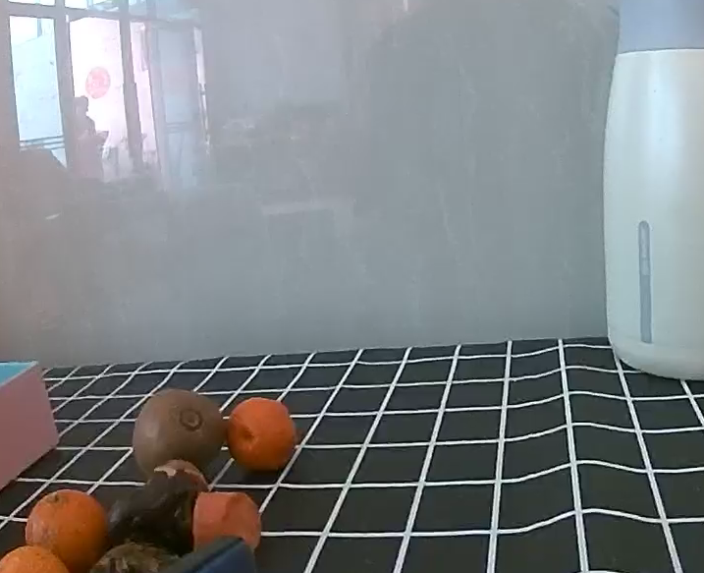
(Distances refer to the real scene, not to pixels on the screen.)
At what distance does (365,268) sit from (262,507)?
285 millimetres

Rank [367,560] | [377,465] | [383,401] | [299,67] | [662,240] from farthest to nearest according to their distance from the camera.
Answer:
[299,67] → [383,401] → [662,240] → [377,465] → [367,560]

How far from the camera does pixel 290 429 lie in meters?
0.394

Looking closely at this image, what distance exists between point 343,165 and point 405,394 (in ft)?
0.688

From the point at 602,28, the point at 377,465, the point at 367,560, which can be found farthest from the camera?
the point at 602,28

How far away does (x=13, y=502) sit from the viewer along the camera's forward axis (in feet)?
1.296

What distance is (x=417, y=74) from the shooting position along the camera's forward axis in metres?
0.567

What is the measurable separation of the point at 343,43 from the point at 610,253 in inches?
10.81

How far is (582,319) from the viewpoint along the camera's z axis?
0.568 meters

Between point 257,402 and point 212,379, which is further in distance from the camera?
point 212,379

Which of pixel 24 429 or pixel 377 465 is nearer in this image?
pixel 377 465

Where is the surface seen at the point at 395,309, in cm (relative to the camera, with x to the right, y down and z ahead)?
(3.6, 1.9, 60.9)

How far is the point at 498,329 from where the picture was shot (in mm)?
588

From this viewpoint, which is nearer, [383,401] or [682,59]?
[682,59]

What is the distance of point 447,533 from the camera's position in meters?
0.312

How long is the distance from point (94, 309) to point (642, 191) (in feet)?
1.676

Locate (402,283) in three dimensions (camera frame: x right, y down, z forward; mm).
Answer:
(41, -2, 603)

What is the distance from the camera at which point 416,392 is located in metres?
0.485

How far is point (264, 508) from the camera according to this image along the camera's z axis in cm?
35.9

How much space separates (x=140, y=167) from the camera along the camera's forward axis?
2.125 feet

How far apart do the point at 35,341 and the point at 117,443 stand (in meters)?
0.312

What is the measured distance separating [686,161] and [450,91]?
0.214 m

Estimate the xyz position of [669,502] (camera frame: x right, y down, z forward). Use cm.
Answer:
(14.2, 9.7, 29.9)
